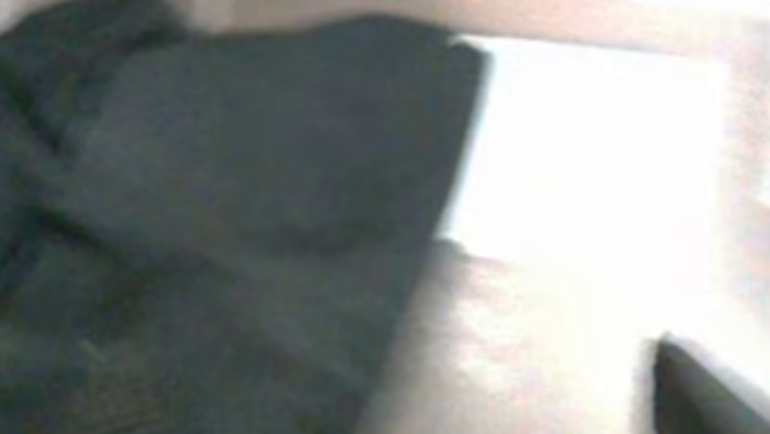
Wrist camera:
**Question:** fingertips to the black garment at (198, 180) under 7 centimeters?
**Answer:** no

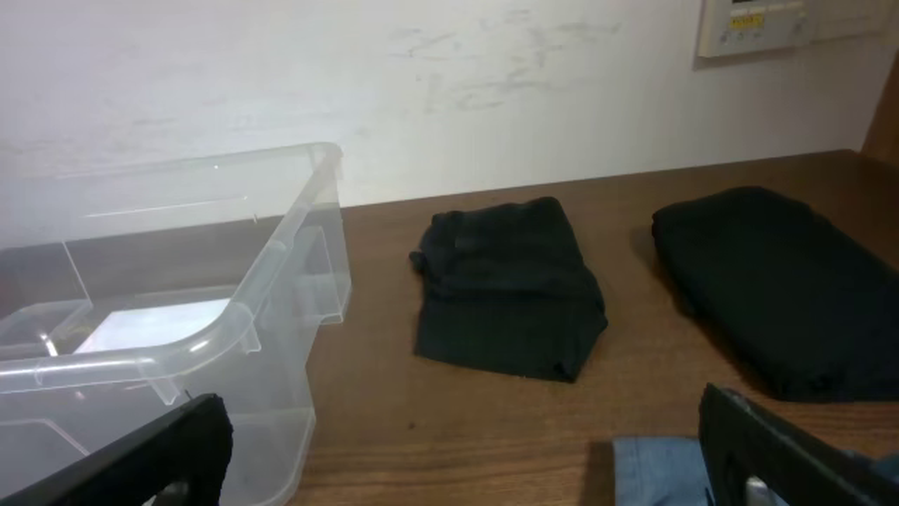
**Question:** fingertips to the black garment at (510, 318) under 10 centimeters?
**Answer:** no

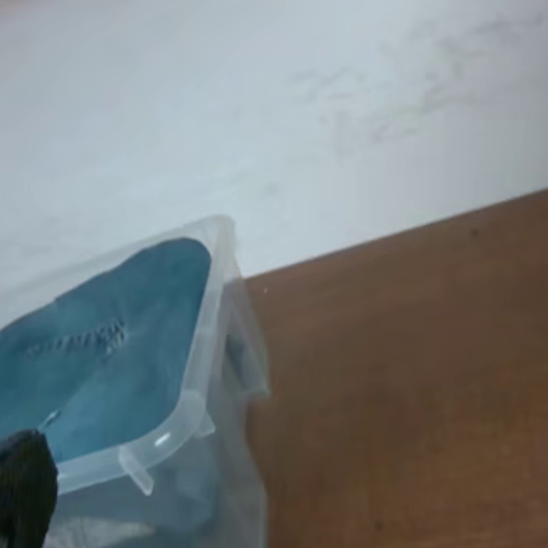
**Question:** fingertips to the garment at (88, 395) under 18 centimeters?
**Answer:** no

